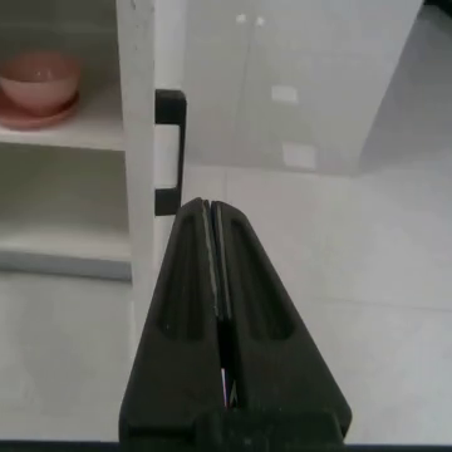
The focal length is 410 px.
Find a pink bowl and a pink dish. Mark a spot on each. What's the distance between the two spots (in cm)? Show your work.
Pink bowl: pixel (28, 68), depth ≈ 78.4 cm
Pink dish: pixel (9, 114), depth ≈ 75.7 cm
Gap across the image ≈ 10.1 cm
Depth gap = 78.4 - 75.7 = 2.7 cm
Distance = √(gap across the image² + depth gap²) = √(10.1² + 2.7²) = 10.5 cm
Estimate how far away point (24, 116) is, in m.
0.755
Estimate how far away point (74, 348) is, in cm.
88.7
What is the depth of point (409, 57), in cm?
209.5
